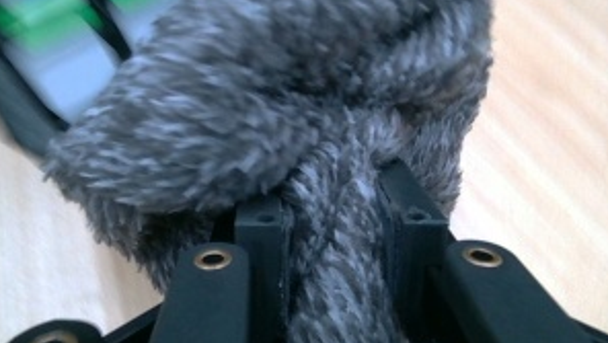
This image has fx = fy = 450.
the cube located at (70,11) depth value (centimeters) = 11
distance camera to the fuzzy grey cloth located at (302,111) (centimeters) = 8
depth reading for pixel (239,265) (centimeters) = 7
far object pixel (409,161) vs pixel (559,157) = pixel (559,157)
